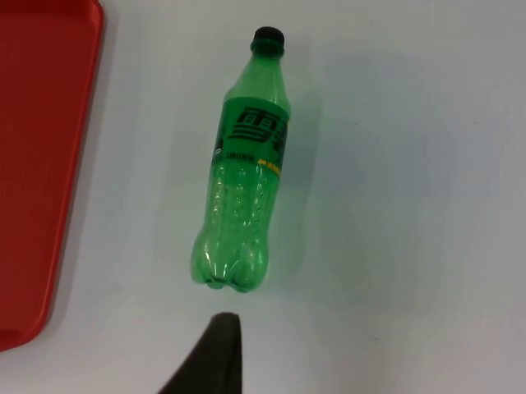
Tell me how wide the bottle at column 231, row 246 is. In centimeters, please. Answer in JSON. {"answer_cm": 5.8}
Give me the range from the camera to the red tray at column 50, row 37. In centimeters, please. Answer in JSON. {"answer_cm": 51.7}
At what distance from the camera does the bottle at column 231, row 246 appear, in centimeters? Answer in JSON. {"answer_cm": 39.2}
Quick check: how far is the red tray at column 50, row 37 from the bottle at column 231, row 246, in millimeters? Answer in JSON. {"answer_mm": 308}
